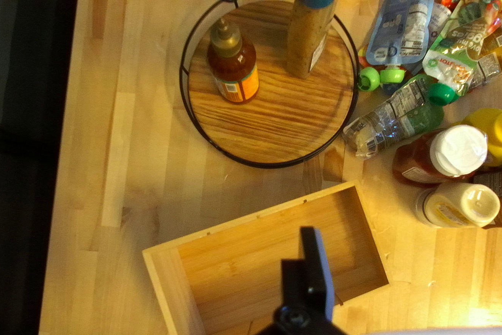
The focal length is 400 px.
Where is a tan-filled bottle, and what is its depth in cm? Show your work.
Pixel: (305, 45)
Edge pixels: (287, 32), (325, 40)
Size in pixels = √((325 - 287)² + (40 - 32)²) = 39 px
Actual size ≈ 4.3 cm
Distance = focal length × actual size / size in pixels = 400 × 4.3 / 39 = 44.1 cm
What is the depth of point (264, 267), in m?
0.56
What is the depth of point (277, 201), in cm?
57.4
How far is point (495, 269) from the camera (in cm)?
56.5
